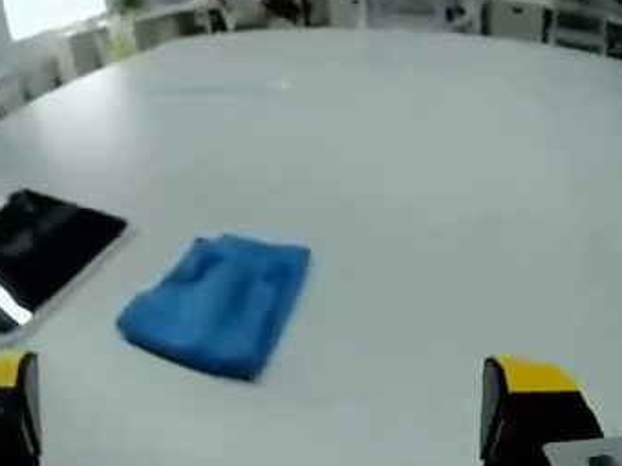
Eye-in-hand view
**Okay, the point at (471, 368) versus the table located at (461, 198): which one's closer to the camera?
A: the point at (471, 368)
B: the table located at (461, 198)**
A

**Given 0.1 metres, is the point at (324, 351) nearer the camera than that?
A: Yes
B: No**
B

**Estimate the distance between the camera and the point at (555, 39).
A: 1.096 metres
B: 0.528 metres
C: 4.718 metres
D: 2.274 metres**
D

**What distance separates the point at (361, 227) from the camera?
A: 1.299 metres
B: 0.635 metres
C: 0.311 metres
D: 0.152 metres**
C

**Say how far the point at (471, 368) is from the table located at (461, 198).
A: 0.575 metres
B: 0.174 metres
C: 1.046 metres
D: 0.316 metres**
B

